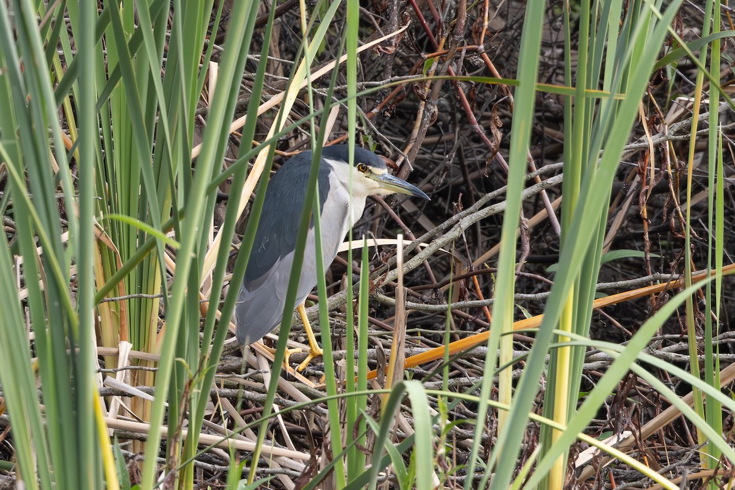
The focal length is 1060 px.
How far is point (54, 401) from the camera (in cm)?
80.8
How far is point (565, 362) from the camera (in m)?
0.89
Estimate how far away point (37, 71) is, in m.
0.79
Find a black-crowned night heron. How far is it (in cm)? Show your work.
Location: (283, 233)
Opposite edges: (237, 339), (361, 149)
Size in pixels = sqrt((361 - 237)**2 + (339 - 149)**2) = 227 px
Physical size ~ 33.0 cm
Distance = focal length * physical size / size in pixels = 1060 * 33.0 / 227 = 154.1 cm
